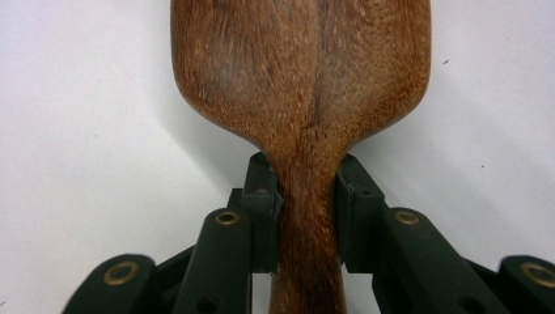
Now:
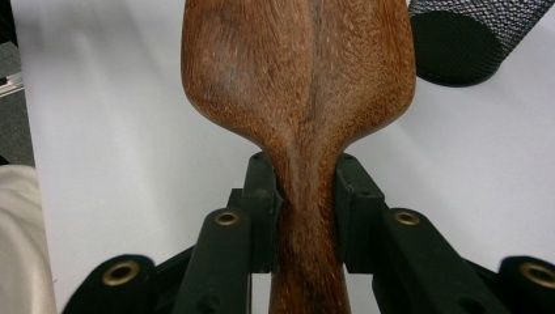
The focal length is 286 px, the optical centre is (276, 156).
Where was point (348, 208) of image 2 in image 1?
on the gripper
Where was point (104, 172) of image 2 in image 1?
out of view
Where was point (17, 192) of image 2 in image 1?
out of view
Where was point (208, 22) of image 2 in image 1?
moved
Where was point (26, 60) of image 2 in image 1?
out of view
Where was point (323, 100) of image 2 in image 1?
moved
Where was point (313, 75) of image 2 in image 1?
moved
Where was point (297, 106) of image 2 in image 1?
moved
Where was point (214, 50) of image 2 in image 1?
moved
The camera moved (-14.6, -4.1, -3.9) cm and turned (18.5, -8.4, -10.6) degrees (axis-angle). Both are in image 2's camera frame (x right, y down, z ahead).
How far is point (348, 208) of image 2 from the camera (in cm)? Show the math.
Match in image 1: it moves with the camera, so can't triangulate
Depth by eye ≈ 7.2 cm
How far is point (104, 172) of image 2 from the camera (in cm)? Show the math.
Match in image 1: out of view, so can't triangulate
Depth by eye ≈ 19.6 cm
